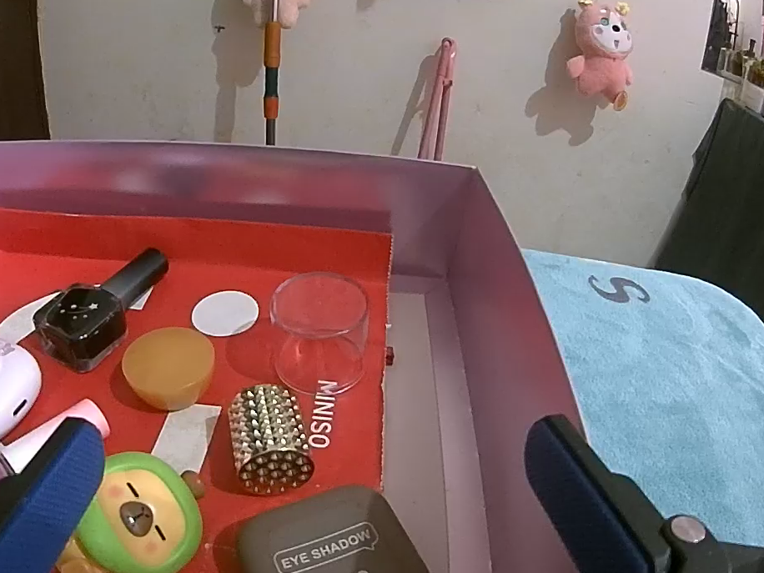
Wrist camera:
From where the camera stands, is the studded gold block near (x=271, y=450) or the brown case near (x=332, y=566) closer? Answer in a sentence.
In the comparison between the studded gold block near (x=271, y=450) and the brown case near (x=332, y=566), the closer to the camera is the brown case.
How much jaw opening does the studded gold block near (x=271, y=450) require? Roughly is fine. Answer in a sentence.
Width-wise, the studded gold block near (x=271, y=450) comes in at 1in.
